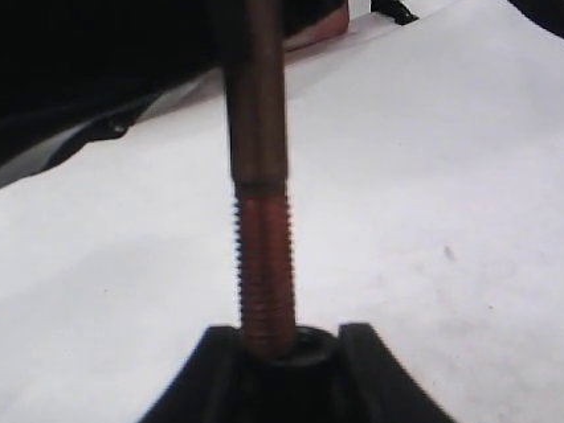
Q: How far do you reckon the spot at pixel (204, 249) is from the spot at pixel (344, 218)? (in meters) Just the number.
A: 0.106
Q: Compare the depth of the spot at pixel (12, 358) and the spot at pixel (559, 320); which is closer to the camera?
A: spot at pixel (559, 320)
Q: Camera distance of the spot at pixel (526, 324)? (in meters) Just the number.
A: 0.374
Q: Find the distance between the spot at pixel (204, 249) and the camera. (in meters) Just the number.
A: 0.480
Q: Depth to the spot at pixel (344, 218), please. (in meters) Just the number.
A: 0.477
Q: For the spot at pixel (384, 259) and the spot at pixel (272, 78), how much farther from the camera is the first? (in meters) Just the number.
A: 0.344
Q: distance from the spot at pixel (559, 320) to the spot at pixel (384, 259)? (in meters) Just the number.
A: 0.114
Q: Based on this photo, what's the distance between the spot at pixel (272, 78) and the spot at pixel (12, 358)? (in meters) Just the number.
A: 0.398
